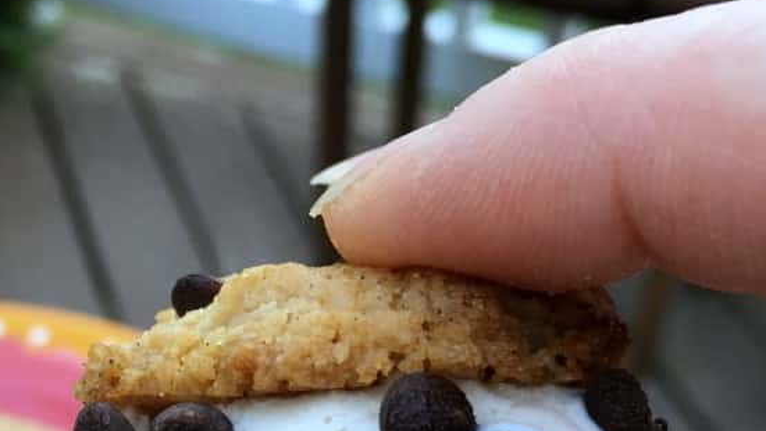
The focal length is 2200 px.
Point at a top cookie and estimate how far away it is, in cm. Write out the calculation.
Pixel: (355, 335)
Opposite edges: (88, 356), (622, 323)
Apparent size = sqrt((622 - 88)**2 + (356 - 323)**2) = 535 px
Real size ~ 3.5 cm
Depth = focal length * real size / apparent size = 2200 * 3.5 / 535 = 14.4 cm
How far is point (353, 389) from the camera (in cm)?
14.5
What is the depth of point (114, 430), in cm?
14.5
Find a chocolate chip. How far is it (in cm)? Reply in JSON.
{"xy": [424, 424], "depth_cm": 13.9}
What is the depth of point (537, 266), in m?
0.153
